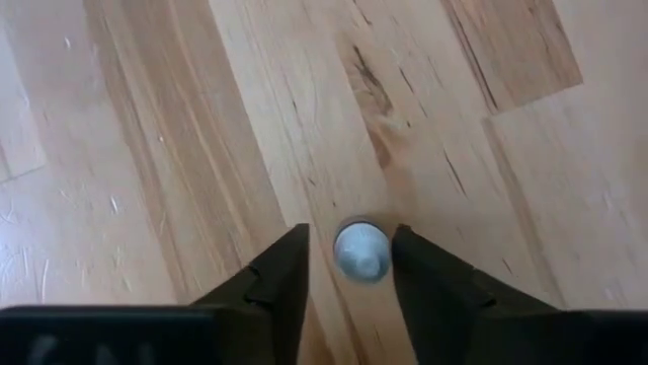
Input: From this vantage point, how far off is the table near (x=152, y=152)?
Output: It's roughly 13.8 centimeters from the lens.
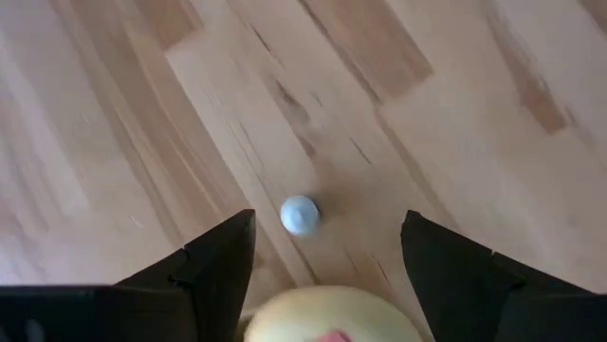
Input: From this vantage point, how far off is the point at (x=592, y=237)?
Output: It's roughly 16.5 centimeters from the lens.
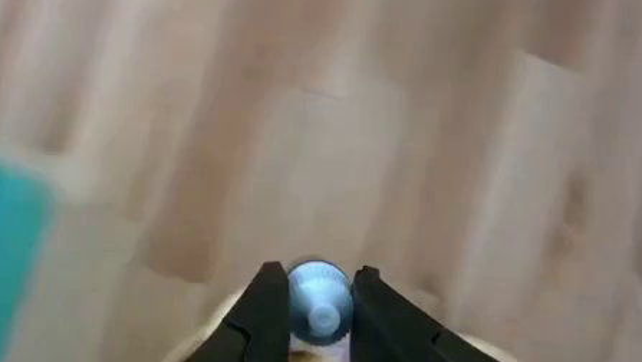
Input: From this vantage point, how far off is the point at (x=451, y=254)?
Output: It's roughly 25.8 centimeters from the lens.
